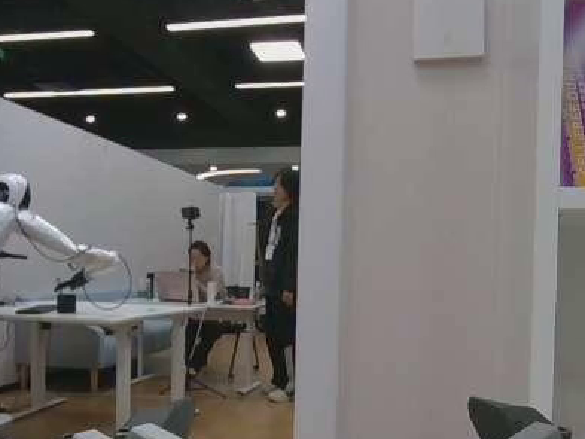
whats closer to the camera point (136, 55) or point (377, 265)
point (377, 265)
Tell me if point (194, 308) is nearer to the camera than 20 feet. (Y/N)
Y
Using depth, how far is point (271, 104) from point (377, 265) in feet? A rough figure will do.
22
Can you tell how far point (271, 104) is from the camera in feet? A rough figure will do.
24
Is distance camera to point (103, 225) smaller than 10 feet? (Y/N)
N
